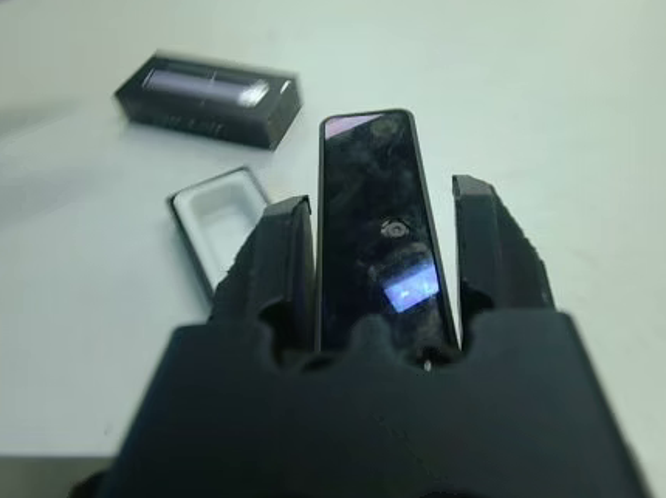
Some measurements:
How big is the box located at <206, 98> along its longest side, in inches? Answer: It measures roughly 4.4 inches.
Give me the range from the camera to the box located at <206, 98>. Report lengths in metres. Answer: 0.296 metres or so.
